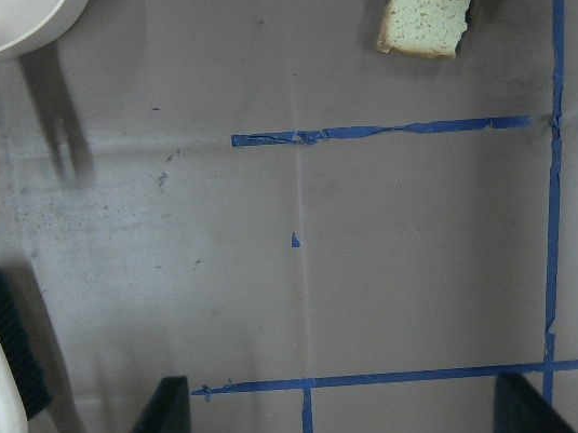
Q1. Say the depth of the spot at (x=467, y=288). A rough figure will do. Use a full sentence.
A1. The spot at (x=467, y=288) sits 474mm from the camera.

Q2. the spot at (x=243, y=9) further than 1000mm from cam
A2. no

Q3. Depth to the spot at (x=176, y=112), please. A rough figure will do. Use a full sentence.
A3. The range from the camera to the spot at (x=176, y=112) is 445mm.

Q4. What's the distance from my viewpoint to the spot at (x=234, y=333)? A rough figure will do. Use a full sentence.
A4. Measured from the camera, the spot at (x=234, y=333) is 486mm away.

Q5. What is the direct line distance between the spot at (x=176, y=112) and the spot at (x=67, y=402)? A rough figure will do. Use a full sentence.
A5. The segment joining the spot at (x=176, y=112) and the spot at (x=67, y=402) has a length of 305mm.

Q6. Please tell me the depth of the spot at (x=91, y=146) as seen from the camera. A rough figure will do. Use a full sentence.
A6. Along the camera's viewing axis, the spot at (x=91, y=146) is 452mm out.

